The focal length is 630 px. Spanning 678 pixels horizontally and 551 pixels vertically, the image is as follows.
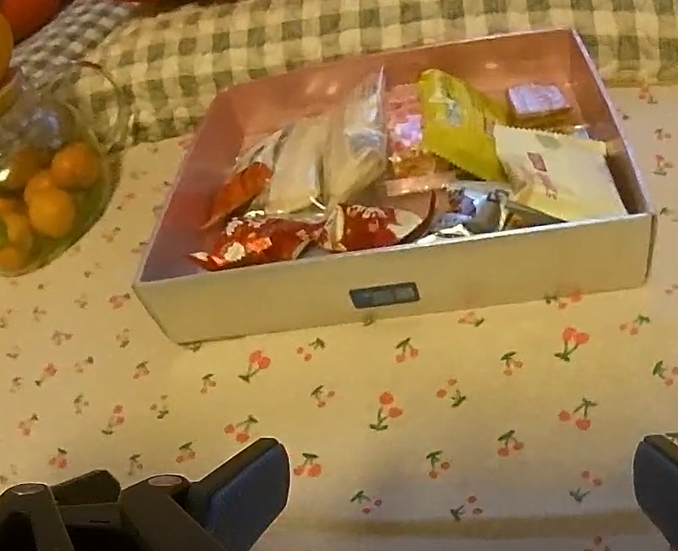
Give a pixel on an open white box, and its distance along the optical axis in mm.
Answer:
(411, 295), 294 mm

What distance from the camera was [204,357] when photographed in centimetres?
33.3

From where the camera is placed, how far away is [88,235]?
45.8 cm

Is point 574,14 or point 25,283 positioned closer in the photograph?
point 574,14

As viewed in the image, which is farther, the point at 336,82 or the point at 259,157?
the point at 336,82

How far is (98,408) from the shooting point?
0.333 metres

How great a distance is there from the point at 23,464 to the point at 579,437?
0.297 metres

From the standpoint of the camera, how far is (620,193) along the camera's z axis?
292 millimetres

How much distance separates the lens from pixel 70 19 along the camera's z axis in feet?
2.326

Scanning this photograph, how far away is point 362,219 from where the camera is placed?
1.026 ft

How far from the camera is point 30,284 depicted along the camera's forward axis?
442 mm

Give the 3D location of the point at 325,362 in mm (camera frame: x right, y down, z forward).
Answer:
(-7, 42, 303)

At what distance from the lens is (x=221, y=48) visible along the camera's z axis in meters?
0.482

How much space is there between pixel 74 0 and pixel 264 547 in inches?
31.75

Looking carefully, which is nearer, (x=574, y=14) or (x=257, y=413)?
(x=257, y=413)

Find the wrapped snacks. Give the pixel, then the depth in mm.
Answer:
(373, 226), 306 mm

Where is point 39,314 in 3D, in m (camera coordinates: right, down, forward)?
(-0.214, 0.025, 0.413)

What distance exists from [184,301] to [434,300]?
12.5cm

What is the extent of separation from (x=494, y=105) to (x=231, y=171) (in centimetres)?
18.5
